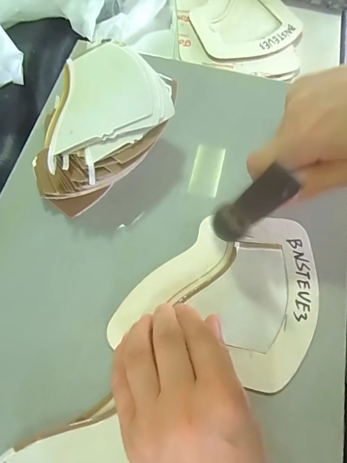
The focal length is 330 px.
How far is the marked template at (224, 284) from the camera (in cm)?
24.9
